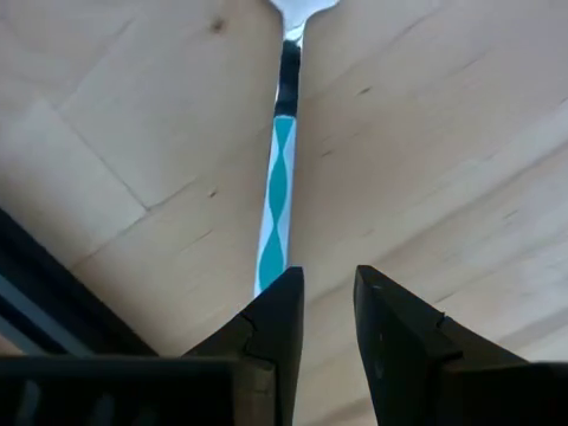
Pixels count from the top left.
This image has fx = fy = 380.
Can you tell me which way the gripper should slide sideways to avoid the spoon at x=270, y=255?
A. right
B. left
A
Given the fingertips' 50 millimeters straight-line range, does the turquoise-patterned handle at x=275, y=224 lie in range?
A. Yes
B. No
A
